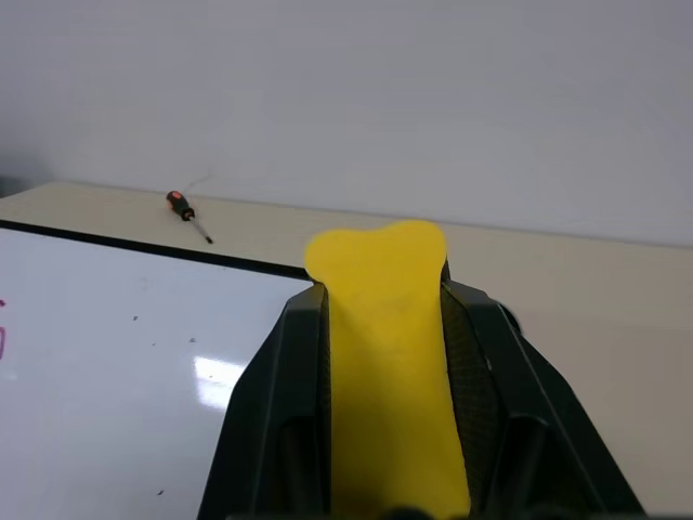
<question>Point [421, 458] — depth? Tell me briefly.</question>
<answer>Roughly 3.3 inches.</answer>
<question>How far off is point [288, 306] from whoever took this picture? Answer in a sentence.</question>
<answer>That's 3.4 inches.</answer>
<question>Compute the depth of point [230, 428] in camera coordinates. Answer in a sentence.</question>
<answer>Point [230, 428] sits about 2.5 inches away.</answer>
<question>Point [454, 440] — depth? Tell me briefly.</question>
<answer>Depth: 3.3 inches.</answer>
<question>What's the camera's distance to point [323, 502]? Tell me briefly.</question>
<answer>Estimated at 2.6 inches.</answer>
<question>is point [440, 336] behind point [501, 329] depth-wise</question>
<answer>Yes</answer>
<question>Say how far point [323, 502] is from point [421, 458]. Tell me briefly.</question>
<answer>roughly 1.0 inches</answer>
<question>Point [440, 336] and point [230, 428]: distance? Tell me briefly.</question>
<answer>About 2.0 inches, straight-line.</answer>
